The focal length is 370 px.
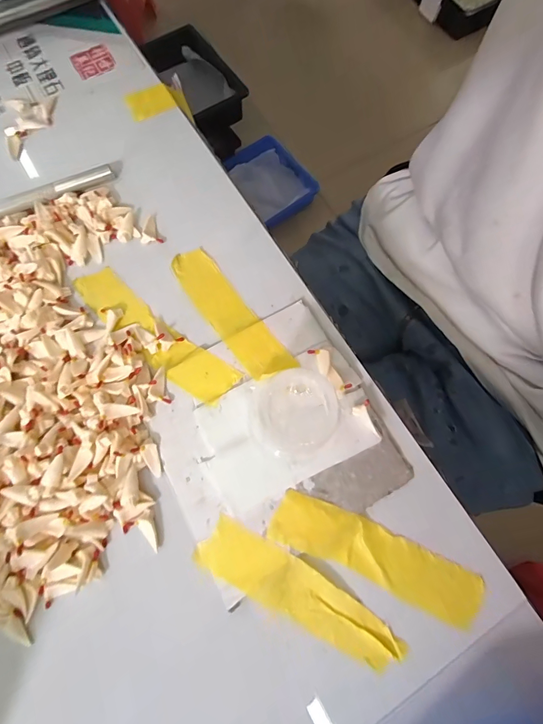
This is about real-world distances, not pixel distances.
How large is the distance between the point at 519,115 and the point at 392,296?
151mm

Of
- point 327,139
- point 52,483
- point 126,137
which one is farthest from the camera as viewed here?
point 327,139

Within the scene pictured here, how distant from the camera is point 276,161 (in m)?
1.03

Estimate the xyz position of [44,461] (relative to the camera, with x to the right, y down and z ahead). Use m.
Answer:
(-0.089, 0.038, 0.151)

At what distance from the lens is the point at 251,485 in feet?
0.51

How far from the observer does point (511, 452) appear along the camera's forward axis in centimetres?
29.2

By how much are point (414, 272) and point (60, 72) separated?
278 mm

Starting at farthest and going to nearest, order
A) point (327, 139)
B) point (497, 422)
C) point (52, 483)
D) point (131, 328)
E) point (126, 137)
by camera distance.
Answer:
1. point (327, 139)
2. point (497, 422)
3. point (126, 137)
4. point (131, 328)
5. point (52, 483)

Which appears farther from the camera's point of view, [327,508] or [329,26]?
[329,26]

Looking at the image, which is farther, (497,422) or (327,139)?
(327,139)

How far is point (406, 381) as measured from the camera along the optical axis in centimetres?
30.2

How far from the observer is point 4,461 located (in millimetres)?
149

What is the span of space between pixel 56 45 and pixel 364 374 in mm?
269

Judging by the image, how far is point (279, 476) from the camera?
155mm

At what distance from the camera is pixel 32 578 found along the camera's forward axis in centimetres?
15.0

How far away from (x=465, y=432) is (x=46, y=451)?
0.27 m

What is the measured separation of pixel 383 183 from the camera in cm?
34.5

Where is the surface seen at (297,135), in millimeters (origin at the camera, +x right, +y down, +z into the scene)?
(113, -964, 1515)

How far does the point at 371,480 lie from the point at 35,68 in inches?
11.61

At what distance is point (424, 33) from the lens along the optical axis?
50.73 inches

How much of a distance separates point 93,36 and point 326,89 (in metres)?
1.55

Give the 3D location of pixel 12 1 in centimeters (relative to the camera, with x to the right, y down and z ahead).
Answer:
(-14.7, -20.4, 20.0)

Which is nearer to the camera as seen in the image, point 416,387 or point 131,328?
point 131,328
